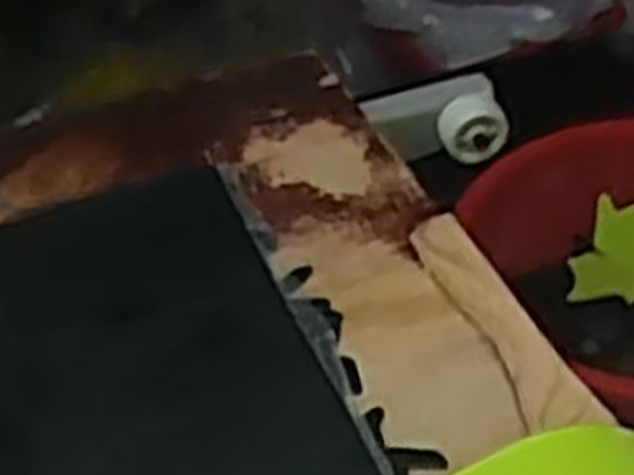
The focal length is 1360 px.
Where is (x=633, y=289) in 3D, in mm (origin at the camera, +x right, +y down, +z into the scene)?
(300, 50, 1275)

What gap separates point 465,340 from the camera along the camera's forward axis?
2.164 feet

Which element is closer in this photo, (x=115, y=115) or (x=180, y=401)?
(x=180, y=401)

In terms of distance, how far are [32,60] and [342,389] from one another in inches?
53.86

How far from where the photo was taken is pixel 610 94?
5.167 feet

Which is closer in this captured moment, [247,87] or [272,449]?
[272,449]

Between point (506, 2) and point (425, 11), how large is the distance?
11.6 centimetres

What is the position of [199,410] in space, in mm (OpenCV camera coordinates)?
(-53, 79, 634)

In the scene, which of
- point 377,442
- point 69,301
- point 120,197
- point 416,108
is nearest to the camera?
point 377,442

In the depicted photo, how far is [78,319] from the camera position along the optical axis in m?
0.696

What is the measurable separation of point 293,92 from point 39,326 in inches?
9.38

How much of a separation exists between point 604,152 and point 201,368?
2.439 ft

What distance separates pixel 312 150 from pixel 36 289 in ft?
0.599

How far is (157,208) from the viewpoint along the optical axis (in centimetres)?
75.7

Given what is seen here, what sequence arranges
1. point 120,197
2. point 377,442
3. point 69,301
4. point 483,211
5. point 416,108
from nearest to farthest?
point 377,442
point 69,301
point 120,197
point 416,108
point 483,211

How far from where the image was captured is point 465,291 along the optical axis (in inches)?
26.58

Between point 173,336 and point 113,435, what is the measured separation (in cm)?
6.6

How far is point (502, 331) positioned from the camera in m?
0.648

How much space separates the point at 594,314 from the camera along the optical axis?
1250 mm

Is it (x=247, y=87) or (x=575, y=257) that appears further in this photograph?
(x=575, y=257)

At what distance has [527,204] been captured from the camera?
130.5 cm

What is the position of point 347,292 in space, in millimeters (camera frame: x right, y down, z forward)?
(16, 28, 693)

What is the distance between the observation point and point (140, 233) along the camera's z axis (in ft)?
2.449
